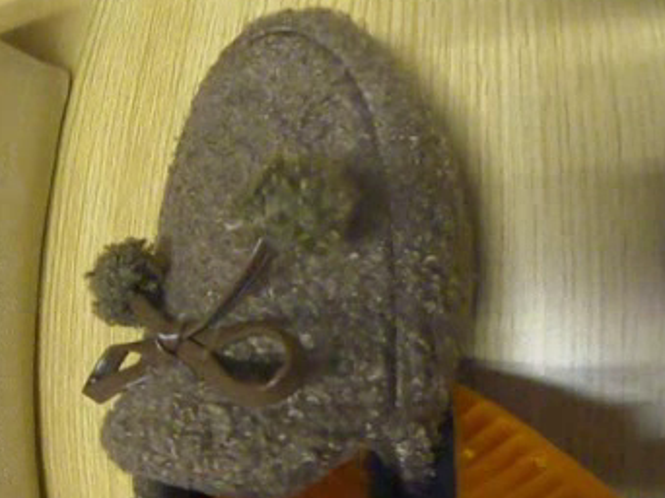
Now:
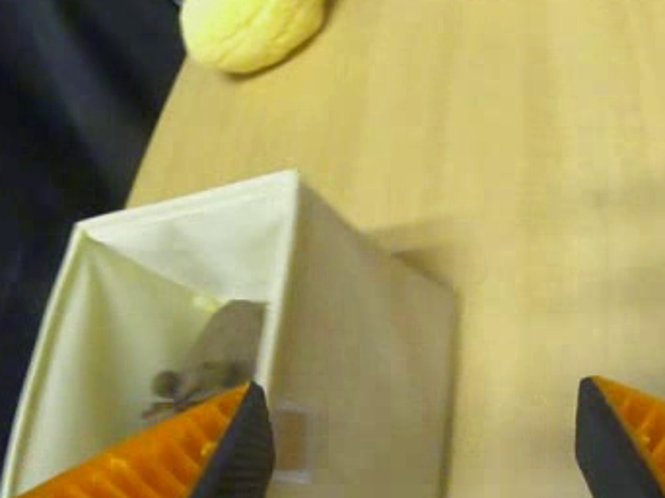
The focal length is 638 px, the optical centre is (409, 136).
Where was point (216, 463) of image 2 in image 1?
on the gripper
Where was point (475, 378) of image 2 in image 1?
[69, 192]
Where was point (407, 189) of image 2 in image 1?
out of view
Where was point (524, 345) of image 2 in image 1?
[124, 145]
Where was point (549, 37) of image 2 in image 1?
out of view
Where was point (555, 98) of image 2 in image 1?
out of view
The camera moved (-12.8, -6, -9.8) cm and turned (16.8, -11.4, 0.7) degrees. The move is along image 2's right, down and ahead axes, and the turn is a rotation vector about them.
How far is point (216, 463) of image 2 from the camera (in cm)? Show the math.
Same point in image 1: it moves with the camera, so can't triangulate
Depth ≈ 10.6 cm
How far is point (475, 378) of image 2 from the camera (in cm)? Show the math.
Same point in image 1: (69, 192)
Lens distortion: too large to triangulate
Depth ≈ 33.8 cm
